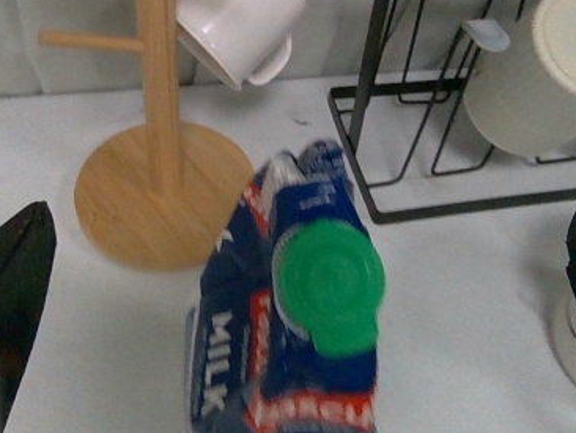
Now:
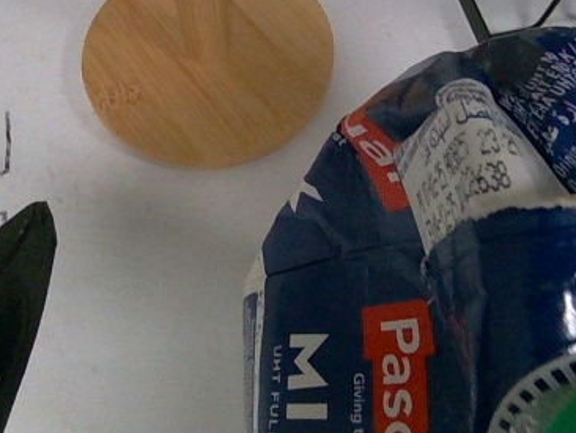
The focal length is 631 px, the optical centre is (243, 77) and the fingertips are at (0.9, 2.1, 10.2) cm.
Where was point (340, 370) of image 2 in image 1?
[238, 328]
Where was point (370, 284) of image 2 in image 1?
[255, 280]
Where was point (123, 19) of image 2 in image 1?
[106, 163]
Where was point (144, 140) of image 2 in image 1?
[117, 249]
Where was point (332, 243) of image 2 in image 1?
[238, 266]
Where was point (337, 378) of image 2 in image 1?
[236, 332]
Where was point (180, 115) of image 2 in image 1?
[144, 232]
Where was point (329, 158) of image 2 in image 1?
[237, 216]
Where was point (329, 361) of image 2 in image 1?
[233, 325]
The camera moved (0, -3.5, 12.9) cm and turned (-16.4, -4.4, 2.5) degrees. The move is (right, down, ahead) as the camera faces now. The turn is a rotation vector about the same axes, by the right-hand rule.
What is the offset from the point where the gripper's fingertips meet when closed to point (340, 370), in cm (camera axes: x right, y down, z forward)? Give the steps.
Match in image 1: (238, 328)
Lens distortion: small
Corrected for the turn = (238, 328) rotated by (16.4, 4.4, -2.5) degrees = (292, 135)
Shift in y = 135 - 370 = -235 px
Pixels from centre = 135 - 77 = 58 px
Depth = (focal length * move down - pixels from centre * move ahead) / shift = (631 * (-3.5) - 58 * 12.9) / (-235) = (-2208.5 - 748.2) / (-235) = -2956.7 / (-235) = 12.6 cm
Right of the camera = (x - centre x) * depth / focal length = (340 - 243) * 12.6 / 631 = 1.9 cm
Down from the camera = (y - centre y) * depth / focal length = (370 - 77) * 12.6 / 631 = 5.9 cm
Offset = (right, down, depth) - fingertips = (1.9, 5.9, 12.6) - (0.9, 2.1, 10.2) = (1.0, 3.8, 2.4) cm
Is that point where the fingertips would close? no
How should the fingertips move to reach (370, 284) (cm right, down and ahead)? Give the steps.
Match in image 1: (255, 280)
Lens distortion: small
Corrected for the turn = (255, 280) rotated by (16.4, 4.4, -2.5) degrees = (307, 92)
Shift in y = 92 - 284 = -192 px
Pixels from centre = 92 - 77 = 15 px
Depth = (focal length * move down - pixels from centre * move ahead) / shift = (631 * (-3.5) - 15 * 12.9) / (-192) = (-2208.5 - 193.5) / (-192) = -2402 / (-192) = 12.5 cm
Right of the camera = (x - centre x) * depth / focal length = (370 - 243) * 12.5 / 631 = 2.5 cm
Down from the camera = (y - centre y) * depth / focal length = (284 - 77) * 12.5 / 631 = 4.1 cm
Offset = (right, down, depth) - fingertips = (2.5, 4.1, 12.5) - (0.9, 2.1, 10.2) = (1.6, 2.0, 2.3) cm
Is that point where the fingertips would close? no
